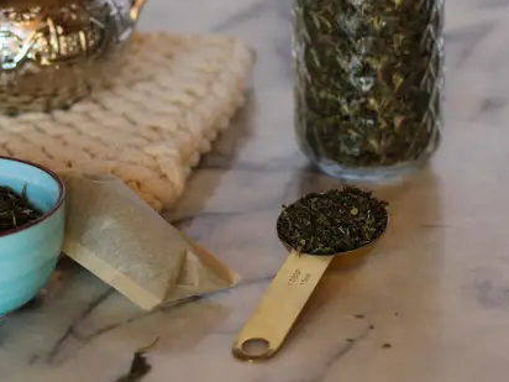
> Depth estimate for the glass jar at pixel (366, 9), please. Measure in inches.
About 28.6 inches.
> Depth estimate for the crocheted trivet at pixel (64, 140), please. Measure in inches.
About 30.9 inches.
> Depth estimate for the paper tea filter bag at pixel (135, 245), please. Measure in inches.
About 26.6 inches.
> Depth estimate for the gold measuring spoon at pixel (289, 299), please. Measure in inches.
About 25.9 inches.
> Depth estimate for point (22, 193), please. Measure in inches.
About 26.7 inches.
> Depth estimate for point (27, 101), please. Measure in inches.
About 31.6 inches.
